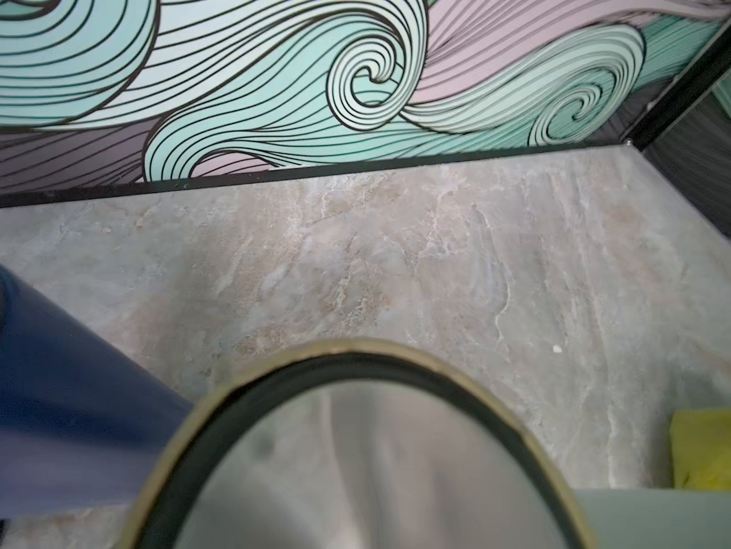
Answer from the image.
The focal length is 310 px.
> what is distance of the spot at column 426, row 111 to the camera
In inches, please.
It's roughly 16.4 inches from the lens.
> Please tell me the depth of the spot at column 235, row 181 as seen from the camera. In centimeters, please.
Roughly 38.2 centimeters.
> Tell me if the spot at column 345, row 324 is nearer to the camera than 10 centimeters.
No.
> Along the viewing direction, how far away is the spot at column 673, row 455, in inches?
About 11.2 inches from the camera.
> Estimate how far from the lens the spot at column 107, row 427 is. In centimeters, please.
10.3 centimeters.
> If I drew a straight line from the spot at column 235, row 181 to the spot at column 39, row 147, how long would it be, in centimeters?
Around 19.8 centimeters.
